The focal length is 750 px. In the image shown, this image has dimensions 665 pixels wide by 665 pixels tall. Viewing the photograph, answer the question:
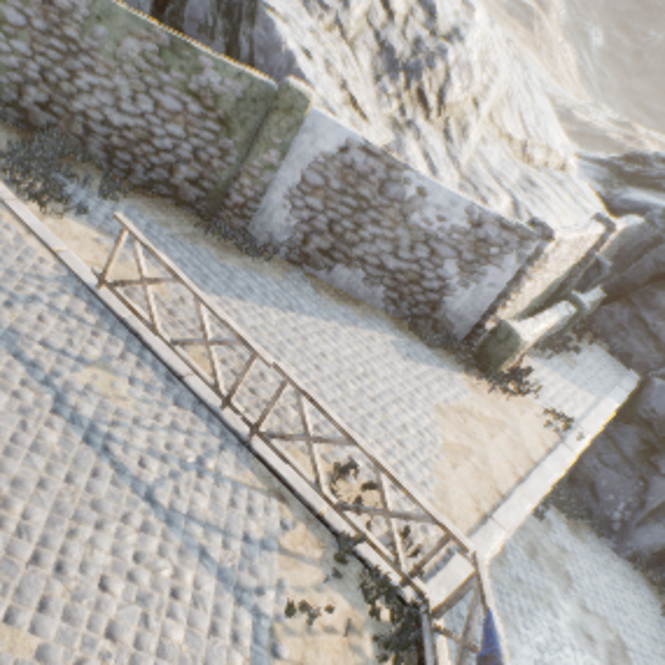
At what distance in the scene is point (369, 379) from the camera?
46.2ft

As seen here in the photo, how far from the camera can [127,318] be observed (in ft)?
37.1

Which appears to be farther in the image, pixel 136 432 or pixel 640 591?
pixel 640 591

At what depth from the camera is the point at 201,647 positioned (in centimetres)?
728

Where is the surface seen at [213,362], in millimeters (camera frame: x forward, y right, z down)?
(10649, -1758, 458)

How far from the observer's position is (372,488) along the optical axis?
1097 centimetres

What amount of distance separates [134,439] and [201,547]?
1.75 m

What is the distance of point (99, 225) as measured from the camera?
1335 centimetres

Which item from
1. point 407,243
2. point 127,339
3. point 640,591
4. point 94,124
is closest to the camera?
point 127,339

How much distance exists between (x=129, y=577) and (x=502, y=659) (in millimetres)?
4011

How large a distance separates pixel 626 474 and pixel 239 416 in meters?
14.7

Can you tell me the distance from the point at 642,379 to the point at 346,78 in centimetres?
1200

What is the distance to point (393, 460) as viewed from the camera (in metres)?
12.2

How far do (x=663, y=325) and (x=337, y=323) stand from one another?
12.8 m

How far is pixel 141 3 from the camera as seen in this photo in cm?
1716

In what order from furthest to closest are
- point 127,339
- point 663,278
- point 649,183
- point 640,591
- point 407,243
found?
1. point 649,183
2. point 663,278
3. point 640,591
4. point 407,243
5. point 127,339

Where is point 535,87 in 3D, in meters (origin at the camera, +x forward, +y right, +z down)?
(31.70, 7.72, -9.45)

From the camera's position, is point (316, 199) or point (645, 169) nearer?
point (316, 199)

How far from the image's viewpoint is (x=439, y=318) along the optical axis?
17.2m

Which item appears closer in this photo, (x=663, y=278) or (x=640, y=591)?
(x=640, y=591)

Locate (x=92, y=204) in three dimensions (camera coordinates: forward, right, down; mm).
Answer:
(13863, -4559, -2377)

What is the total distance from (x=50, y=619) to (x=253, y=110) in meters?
11.0

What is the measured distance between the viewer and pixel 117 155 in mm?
15276
